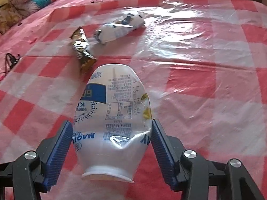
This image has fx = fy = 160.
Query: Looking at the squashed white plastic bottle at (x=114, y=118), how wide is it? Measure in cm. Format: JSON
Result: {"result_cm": 5.8}
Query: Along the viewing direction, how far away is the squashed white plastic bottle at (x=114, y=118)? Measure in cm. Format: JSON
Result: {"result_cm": 11.5}
